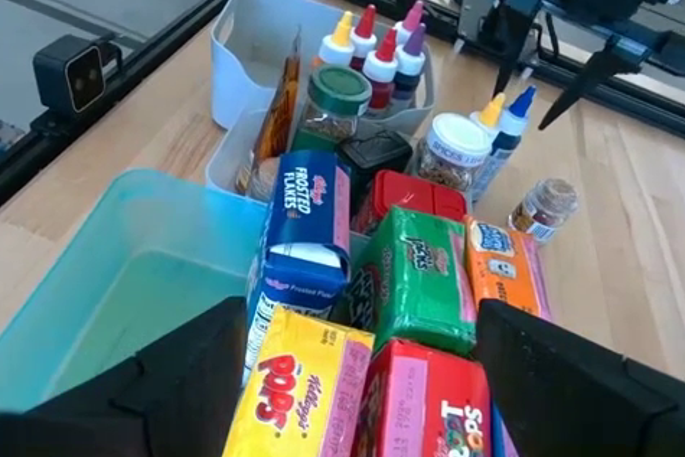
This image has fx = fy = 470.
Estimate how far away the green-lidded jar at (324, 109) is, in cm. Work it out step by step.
True size ≈ 3.9 cm
Edge pixels: (305, 104), (358, 118)
Size in the image = sqrt((358 - 305)^2 + (118 - 104)^2) = 55 px
Distance from the camera = focal length * true size / size in the image = 470 * 3.9 / 55 = 33.3 cm
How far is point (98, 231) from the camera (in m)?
0.267
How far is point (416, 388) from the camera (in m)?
0.174
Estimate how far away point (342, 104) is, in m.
0.318
